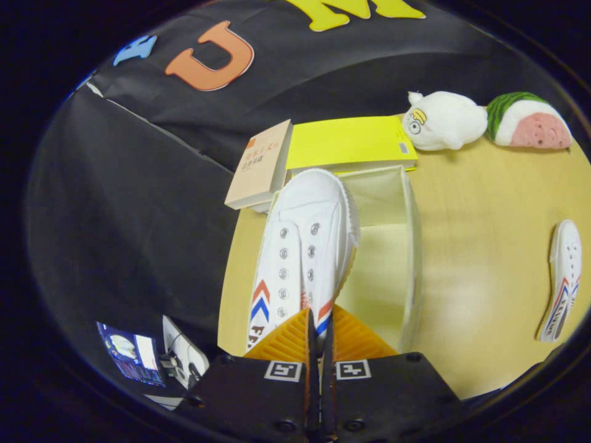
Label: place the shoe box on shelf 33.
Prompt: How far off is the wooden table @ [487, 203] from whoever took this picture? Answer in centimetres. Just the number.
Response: 22.6

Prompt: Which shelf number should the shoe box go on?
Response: Shelf 33

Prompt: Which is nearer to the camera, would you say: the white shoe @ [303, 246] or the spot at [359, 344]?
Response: spot at [359, 344]

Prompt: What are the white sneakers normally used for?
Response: Wearing on the feet

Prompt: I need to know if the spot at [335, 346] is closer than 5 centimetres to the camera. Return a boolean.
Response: false

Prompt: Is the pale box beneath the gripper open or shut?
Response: Open

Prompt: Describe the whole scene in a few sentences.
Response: A gripper with orange fingers is over a white sneaker at a pale open box on a light wooden table. Another white shoe lies to the right, and a white plush toy and a watermelon-like plush sit at the back near a yellow object and a thick book or box. Dark material surrounds the table, with colorful letters on it at the top.

